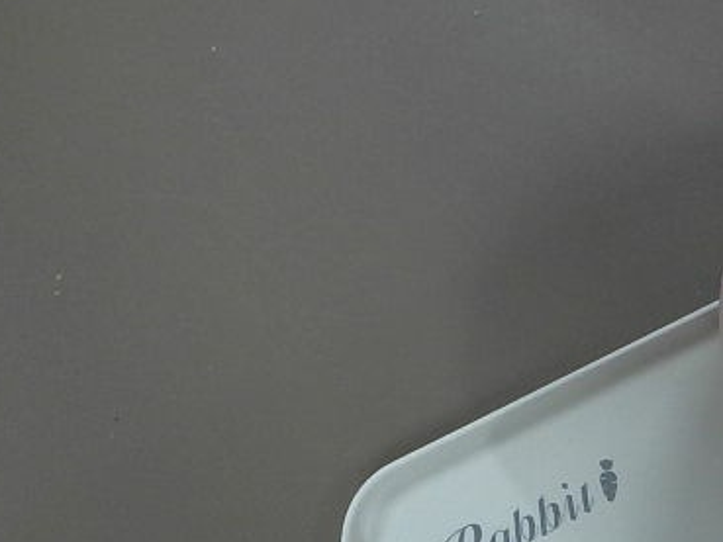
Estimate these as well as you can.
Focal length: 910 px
Tell me the distance between the surface at <151, 441> and the surface at <222, 71>. Approx. 17.3 cm
Identify whichever of the surface at <12, 10> and the surface at <343, 388> lies farther from the camera. The surface at <12, 10>
In three-dimensional space, how far apart are the surface at <502, 466> and the surface at <343, 388>? Approx. 7.5 cm
In the actual world, the surface at <514, 308> is how far from the surface at <12, 10>? Approx. 27.5 cm
Please tell me the depth of the surface at <502, 466> as seen from the camera. Approx. 36.7 cm
